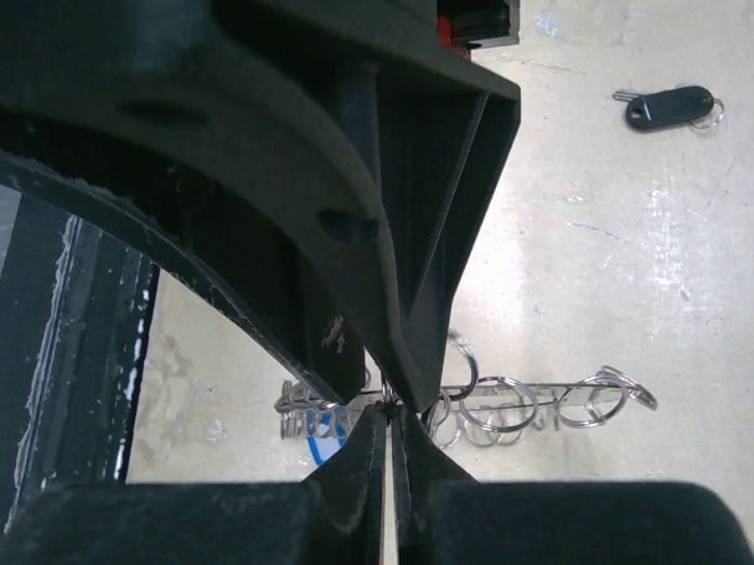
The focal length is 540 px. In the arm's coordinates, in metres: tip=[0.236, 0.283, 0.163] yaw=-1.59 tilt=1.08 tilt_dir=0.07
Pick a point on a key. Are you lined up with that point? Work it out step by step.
Key: pixel (670, 108)
Spot straight below the gripper: (435, 423)
Offset right in the picture ≈ 0.142 m
Offset up in the picture ≈ 0.178 m
Picture right, in the arm's axes = (cos(yaw), sin(yaw)) = (cos(-1.59), sin(-1.59)) = (-0.019, -1.000)
Picture up, in the arm's axes = (-sin(yaw), cos(yaw)) = (1.000, -0.019)
Move = offset right × picture right + offset up × picture up = 0.142 × (-0.019, -1.000) + 0.178 × (1.000, -0.019) = (0.175, -0.145) m
New position = tip + move = (0.236, 0.283) + (0.175, -0.145) = (0.411, 0.138) m
Distance to move = √(0.175² + (-0.145)²) = 0.227 m
Lined up (within 0.02 m)? 0.227 ≥ 0.02, so no
